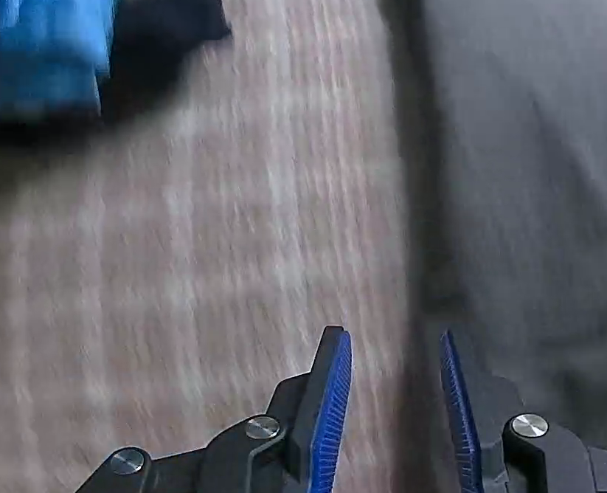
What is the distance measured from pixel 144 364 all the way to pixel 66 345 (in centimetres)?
3.9

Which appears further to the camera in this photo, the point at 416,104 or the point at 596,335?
the point at 416,104

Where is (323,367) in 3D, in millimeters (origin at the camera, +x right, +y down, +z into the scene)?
(4, 27, 97)

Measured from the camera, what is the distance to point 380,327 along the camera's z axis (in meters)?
0.16

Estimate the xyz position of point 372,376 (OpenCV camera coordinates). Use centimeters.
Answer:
(2.3, 4.6, 15.4)

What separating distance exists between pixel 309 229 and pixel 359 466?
90mm

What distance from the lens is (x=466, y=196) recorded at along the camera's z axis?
5.91 inches

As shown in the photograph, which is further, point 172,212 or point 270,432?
point 172,212

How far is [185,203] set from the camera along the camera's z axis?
0.18 meters

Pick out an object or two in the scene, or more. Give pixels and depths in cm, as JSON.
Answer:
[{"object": "dark grey T-shirt", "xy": [588, 133], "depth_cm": 14.4}, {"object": "pinkish checked blanket", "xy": [145, 236], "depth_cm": 17.5}]

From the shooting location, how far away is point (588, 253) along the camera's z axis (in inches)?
5.35

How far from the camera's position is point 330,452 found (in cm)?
8.2

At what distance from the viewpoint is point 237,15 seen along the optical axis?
0.19 m

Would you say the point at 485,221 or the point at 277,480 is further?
the point at 485,221

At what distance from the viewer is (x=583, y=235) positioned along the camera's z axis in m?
0.14

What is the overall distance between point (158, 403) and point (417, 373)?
0.323 ft

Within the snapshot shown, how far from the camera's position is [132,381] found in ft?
0.54

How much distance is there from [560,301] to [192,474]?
12.9 centimetres
